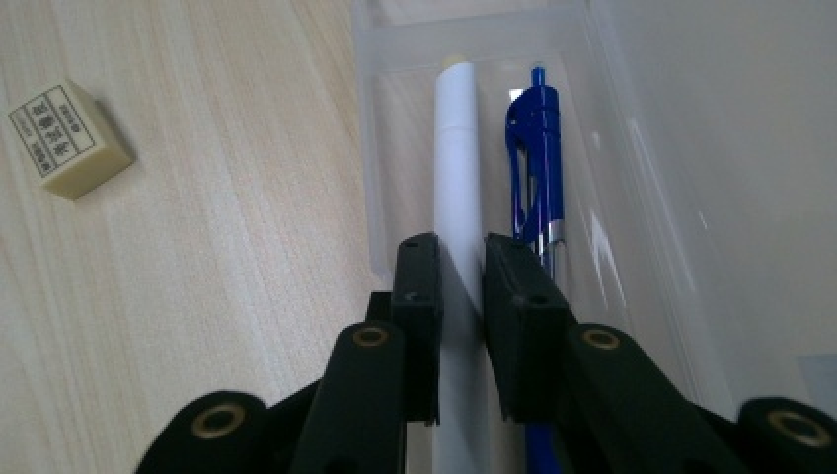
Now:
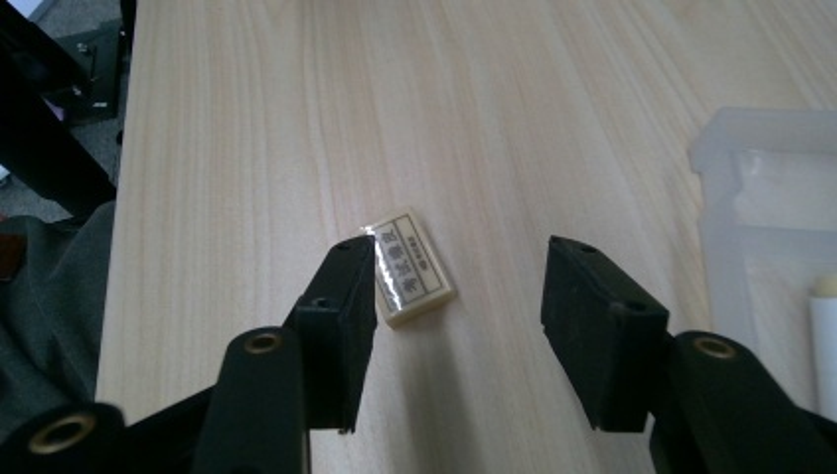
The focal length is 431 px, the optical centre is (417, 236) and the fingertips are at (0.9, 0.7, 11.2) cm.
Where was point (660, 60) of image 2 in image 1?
out of view
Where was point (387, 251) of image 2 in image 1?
[38, 122]
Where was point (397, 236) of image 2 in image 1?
[48, 107]
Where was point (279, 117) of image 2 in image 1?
out of view
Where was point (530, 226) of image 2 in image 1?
[207, 82]
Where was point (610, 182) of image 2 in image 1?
[286, 29]
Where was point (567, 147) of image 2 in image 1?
[246, 3]
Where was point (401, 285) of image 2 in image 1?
[53, 150]
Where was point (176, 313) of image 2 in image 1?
out of view
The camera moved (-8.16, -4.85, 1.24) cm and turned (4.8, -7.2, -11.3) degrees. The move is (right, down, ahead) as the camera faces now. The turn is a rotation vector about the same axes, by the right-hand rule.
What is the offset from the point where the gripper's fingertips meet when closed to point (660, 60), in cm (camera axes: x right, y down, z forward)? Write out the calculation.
Match in image 1: out of view, so can't triangulate
Depth by eye ≈ 17.1 cm
Right of the camera = (x - centre x) × depth / focal length = (660 - 417) × 17.1 / 431 = 9.6 cm
Down from the camera = (y - centre y) × depth / focal length = (60 - 236) × 17.1 / 431 = -7.0 cm
Offset = (right, down, depth) - fingertips = (9.6, -7.0, 17.1) - (0.9, 0.7, 11.2) = (8.7, -7.7, 5.9) cm
Would closing now pinch that exact spot? no
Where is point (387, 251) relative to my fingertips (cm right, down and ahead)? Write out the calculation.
Match in image 1: (38, 122)
Lens distortion: small
Corrected for the turn = (38, 122) rotated by (-4.8, 7.2, 11.3) degrees = (154, 109)
Disparity in x = 154 - 387 = -233 px
Pixels from centre = 154 - 417 = -263 px
Depth = (focal length × move right - pixels from centre × move ahead) / disparity = (431 × (-8.16) - (-263) × 1.24) / (-233) = (-3516.96 - (-326.12)) / (-233) = -3190.84 / (-233) = 13.7 cm
Right of the camera = (x - centre x) × depth / focal length = (387 - 417) × 13.7 / 431 = -1.0 cm
Down from the camera = (y - centre y) × depth / focal length = (251 - 236) × 13.7 / 431 = 0.5 cm
Offset = (right, down, depth) - fingertips = (-1.0, 0.5, 13.7) - (0.9, 0.7, 11.2) = (-1.9, -0.2, 2.5) cm
Would closing now pinch that exact spot? no
